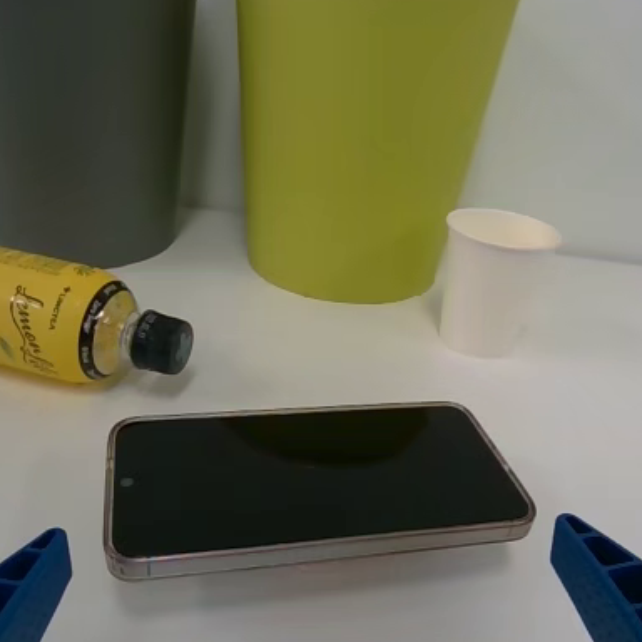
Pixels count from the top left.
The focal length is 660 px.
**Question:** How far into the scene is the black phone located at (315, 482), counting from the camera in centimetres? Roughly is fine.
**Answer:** That's 26 centimetres.

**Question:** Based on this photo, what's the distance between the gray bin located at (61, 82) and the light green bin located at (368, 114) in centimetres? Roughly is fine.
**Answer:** Close to 20 centimetres.

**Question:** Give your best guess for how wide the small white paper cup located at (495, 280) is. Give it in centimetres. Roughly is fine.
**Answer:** roughly 6 centimetres

